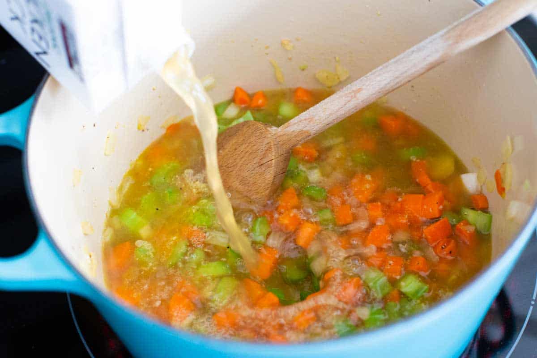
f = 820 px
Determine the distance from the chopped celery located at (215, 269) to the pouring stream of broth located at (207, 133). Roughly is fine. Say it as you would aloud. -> Seven centimetres.
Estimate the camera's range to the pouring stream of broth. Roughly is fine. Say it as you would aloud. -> Forty-one centimetres.
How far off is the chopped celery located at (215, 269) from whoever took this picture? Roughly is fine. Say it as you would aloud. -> Forty-three centimetres.
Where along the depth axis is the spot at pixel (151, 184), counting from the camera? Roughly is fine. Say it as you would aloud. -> Forty-eight centimetres.
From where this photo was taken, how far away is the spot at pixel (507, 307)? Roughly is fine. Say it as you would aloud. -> Forty-one centimetres.
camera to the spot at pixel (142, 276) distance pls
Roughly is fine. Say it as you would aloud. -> Forty-three centimetres.
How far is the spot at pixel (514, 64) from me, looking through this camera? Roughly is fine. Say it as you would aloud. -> Forty centimetres.
